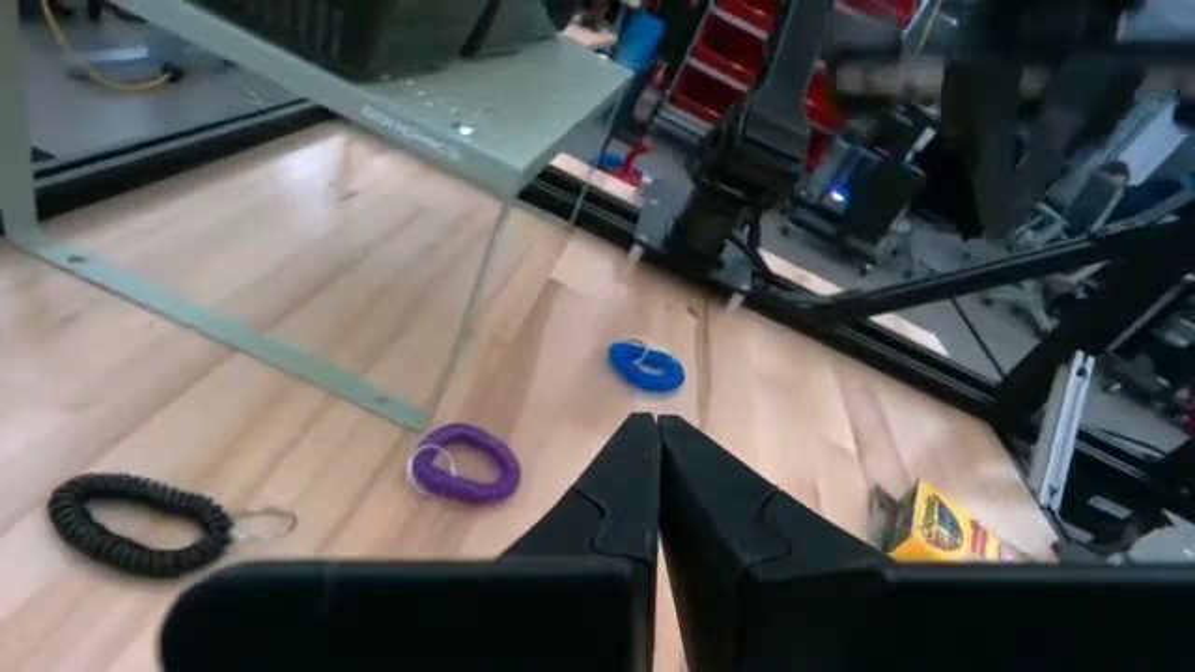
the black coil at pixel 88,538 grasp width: 3 centimeters.
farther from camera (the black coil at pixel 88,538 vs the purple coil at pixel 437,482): The purple coil.
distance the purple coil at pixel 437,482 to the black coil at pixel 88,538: 13 centimeters.
